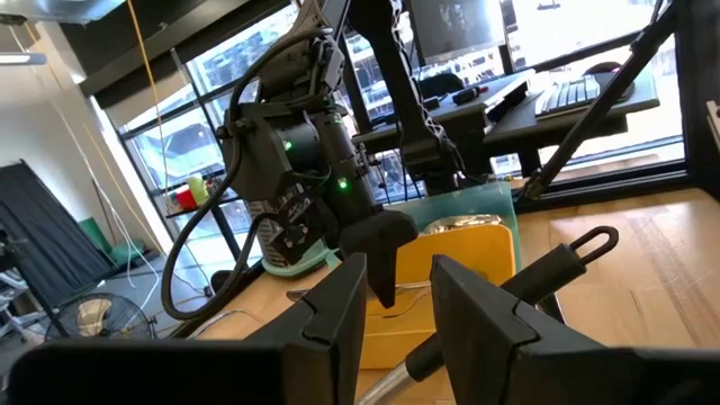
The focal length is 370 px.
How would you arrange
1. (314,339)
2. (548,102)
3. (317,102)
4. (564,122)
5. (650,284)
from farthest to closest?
(548,102) → (564,122) → (650,284) → (317,102) → (314,339)

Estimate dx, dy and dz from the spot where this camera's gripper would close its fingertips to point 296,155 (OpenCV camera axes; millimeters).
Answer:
(-65, -60, 188)

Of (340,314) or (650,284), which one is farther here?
(650,284)

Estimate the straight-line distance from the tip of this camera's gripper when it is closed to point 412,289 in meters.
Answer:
0.364

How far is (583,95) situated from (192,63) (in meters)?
3.872

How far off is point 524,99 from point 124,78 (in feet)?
14.355

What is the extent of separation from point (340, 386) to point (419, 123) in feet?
1.818

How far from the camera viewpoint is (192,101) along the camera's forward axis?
3883 mm

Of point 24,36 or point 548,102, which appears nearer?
point 548,102

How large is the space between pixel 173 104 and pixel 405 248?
4272mm

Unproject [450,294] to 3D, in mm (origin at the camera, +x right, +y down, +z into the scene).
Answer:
(21, 21, 86)

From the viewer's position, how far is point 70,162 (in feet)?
13.234

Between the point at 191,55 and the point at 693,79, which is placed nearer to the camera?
the point at 693,79

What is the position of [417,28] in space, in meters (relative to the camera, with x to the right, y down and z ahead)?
(0.132, -0.427, 0.873)

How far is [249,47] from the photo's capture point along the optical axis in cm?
348.3

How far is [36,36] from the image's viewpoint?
3.666 m

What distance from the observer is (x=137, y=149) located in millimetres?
4369

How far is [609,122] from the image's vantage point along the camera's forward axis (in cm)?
75.7

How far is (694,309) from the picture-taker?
1.011 ft

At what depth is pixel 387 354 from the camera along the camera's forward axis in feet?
1.148

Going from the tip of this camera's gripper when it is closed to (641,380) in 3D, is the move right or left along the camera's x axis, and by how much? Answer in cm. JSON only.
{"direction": "right", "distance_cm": 1.7}

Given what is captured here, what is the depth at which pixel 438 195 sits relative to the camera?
63.8cm

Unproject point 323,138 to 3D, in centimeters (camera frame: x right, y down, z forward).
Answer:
(-3.4, -5.8, 31.3)

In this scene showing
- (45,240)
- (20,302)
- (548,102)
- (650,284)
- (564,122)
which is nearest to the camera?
(650,284)

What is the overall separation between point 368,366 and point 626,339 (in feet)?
0.759

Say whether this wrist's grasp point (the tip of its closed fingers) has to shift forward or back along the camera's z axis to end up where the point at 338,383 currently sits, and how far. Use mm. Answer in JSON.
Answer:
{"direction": "back", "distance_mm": 48}

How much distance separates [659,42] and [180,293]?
3.544 meters
